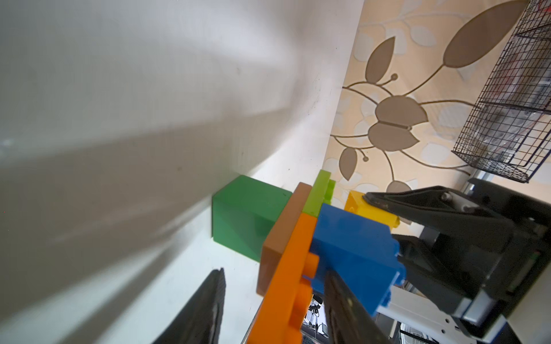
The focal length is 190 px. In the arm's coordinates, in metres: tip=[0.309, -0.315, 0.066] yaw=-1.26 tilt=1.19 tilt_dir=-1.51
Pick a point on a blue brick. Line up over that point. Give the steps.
Blue brick: pixel (356, 248)
Going straight down, the gripper lands at: (196, 243)
Offset right in the image: about 0.021 m
Offset up in the image: about 0.015 m (measured parallel to the ground, though from here the point appears below the landing spot)
Image right, in the arm's axes = (cos(yaw), sin(yaw)) = (cos(-1.26), sin(-1.26)) = (0.306, -0.952)
Image up, in the arm's axes = (-sin(yaw), cos(yaw)) = (0.952, 0.306)
Move = offset right * image right + offset up * image up = 0.021 * (0.306, -0.952) + 0.015 * (0.952, 0.306) = (0.021, -0.015) m
Goal = tip + move = (0.309, -0.315) + (0.021, -0.015) = (0.330, -0.330) m
Length of the move = sqrt(0.021^2 + (-0.015)^2) = 0.026 m
Already lined up (within 0.02 m)? 0.026 >= 0.02, so no
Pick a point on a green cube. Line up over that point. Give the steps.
Green cube: pixel (249, 203)
Going straight down, the gripper lands at: (196, 243)
Offset right in the image: about 0.025 m
Offset up in the image: about 0.014 m
Image right, in the arm's axes = (cos(yaw), sin(yaw)) = (cos(-1.26), sin(-1.26)) = (0.306, -0.952)
Image up, in the arm's axes = (-sin(yaw), cos(yaw)) = (0.952, 0.306)
Move = offset right * image right + offset up * image up = 0.025 * (0.306, -0.952) + 0.014 * (0.952, 0.306) = (0.021, -0.020) m
Goal = tip + move = (0.309, -0.315) + (0.021, -0.020) = (0.330, -0.335) m
Length of the move = sqrt(0.021^2 + (-0.020)^2) = 0.029 m
Already lined up (within 0.02 m)? 0.029 >= 0.02, so no
